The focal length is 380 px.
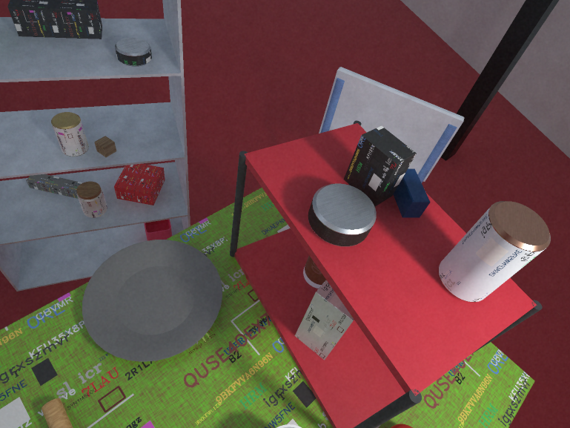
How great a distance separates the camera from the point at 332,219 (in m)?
0.472

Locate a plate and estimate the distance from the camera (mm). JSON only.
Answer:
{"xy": [152, 300], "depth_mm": 689}

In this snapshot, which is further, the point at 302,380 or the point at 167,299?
the point at 167,299

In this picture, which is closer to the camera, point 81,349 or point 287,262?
point 81,349

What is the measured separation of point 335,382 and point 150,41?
980 mm

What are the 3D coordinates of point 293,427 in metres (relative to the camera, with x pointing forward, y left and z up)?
(0.525, -0.011, -0.292)

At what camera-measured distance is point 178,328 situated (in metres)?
0.663

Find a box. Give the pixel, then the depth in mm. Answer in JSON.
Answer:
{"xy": [379, 165], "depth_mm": 504}

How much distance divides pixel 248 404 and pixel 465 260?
1.327 ft

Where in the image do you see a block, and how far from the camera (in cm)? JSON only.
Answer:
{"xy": [411, 196], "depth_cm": 51.9}

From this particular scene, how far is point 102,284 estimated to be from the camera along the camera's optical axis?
0.682 m

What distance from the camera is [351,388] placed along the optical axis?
0.640 meters

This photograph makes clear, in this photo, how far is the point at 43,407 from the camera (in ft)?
1.792

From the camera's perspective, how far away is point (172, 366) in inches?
24.75

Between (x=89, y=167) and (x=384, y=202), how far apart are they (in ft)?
3.034

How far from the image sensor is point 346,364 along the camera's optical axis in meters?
0.663

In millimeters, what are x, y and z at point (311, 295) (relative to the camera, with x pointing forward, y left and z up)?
(736, -51, -157)

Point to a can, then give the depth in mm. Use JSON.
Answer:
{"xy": [342, 214], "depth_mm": 480}

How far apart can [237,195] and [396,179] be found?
0.841ft

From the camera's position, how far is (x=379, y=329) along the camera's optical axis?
42.8cm

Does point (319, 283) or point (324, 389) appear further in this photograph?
point (319, 283)
